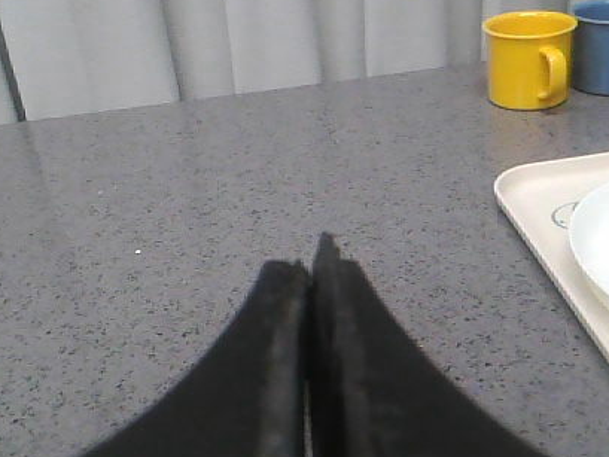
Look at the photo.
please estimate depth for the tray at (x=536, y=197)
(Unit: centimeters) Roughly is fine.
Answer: around 49 centimeters
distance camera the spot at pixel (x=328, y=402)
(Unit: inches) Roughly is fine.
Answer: around 4 inches
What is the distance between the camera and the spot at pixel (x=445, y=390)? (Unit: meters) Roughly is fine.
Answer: around 0.08 meters
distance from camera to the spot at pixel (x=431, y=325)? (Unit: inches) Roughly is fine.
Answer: around 15 inches
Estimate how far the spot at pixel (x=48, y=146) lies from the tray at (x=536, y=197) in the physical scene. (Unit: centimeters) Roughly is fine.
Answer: around 43 centimeters
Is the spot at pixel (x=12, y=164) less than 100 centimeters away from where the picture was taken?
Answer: yes
